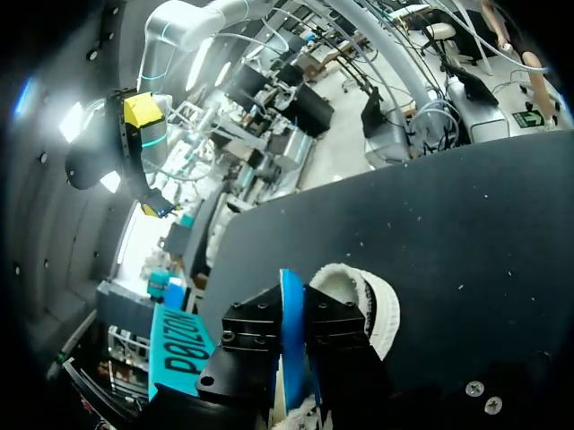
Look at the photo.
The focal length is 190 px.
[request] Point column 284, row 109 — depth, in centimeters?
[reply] ~179 centimeters
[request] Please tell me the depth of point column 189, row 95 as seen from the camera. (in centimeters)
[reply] ~364 centimeters
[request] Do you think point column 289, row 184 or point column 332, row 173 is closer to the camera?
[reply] point column 332, row 173
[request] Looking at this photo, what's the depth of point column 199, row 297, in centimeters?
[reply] ~111 centimeters
